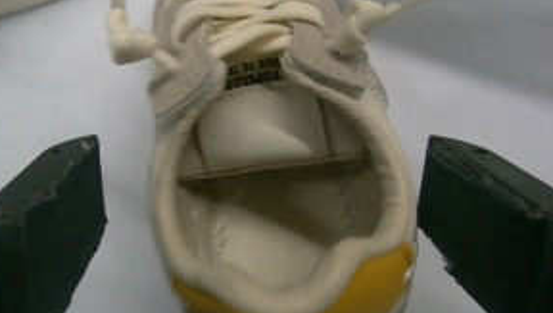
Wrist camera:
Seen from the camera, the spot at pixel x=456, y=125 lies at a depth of 16.3 cm.
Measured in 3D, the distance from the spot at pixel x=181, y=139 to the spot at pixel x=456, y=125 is 11.0 cm.
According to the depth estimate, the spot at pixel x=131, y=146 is 15.8 cm from the camera.
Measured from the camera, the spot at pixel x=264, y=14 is 11.0 cm away.
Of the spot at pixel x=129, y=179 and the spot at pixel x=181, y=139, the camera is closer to the spot at pixel x=181, y=139.
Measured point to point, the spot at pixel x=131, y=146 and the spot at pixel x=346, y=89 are 9.5 cm apart.
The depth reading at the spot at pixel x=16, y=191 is 6.7 cm.
